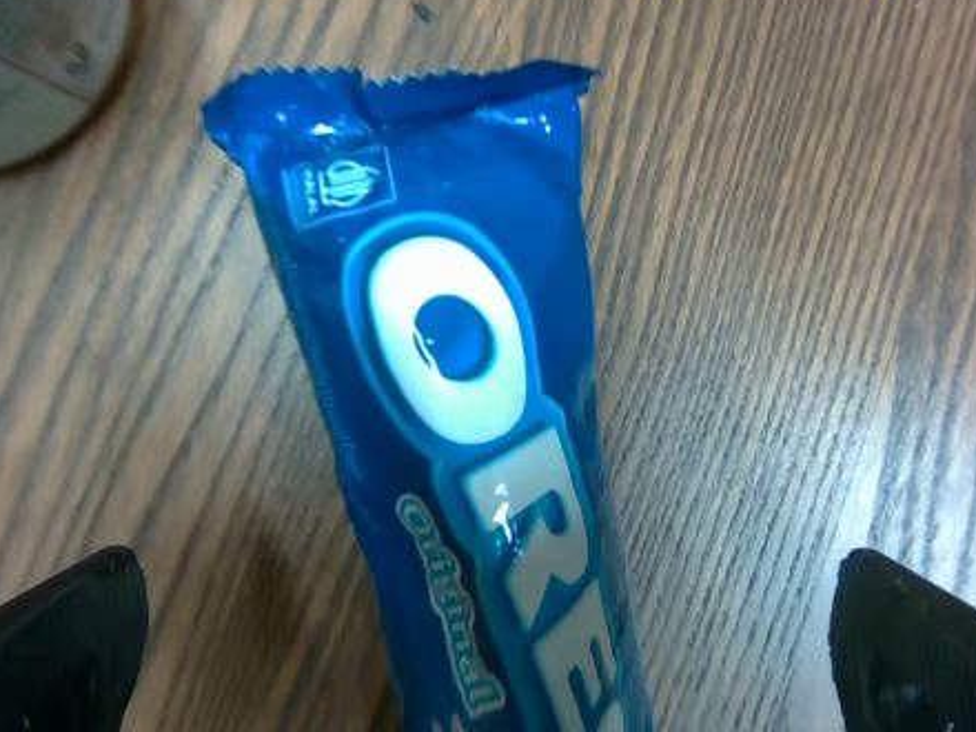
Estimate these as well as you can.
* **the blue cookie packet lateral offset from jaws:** 0.3 in left.
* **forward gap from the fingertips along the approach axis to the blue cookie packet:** 1.2 in.
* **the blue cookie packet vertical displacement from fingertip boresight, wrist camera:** 1.9 in up.
